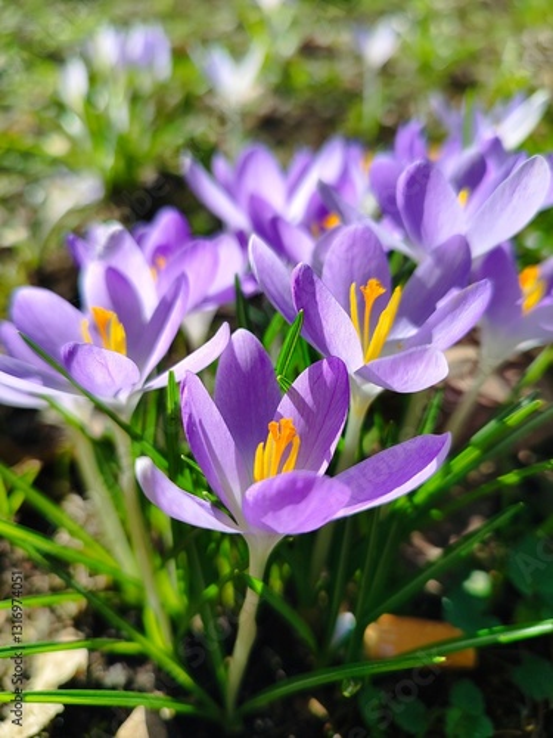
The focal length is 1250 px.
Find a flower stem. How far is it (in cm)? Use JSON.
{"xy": [139, 533], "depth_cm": 27.2}
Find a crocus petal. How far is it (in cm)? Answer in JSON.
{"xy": [213, 445], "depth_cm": 23.1}
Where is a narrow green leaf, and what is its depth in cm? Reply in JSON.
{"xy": [443, 563], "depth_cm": 26.1}
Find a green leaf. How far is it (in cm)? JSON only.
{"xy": [283, 611], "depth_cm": 24.8}
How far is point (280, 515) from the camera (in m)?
0.218
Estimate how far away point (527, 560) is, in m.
0.293
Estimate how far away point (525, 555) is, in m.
0.293
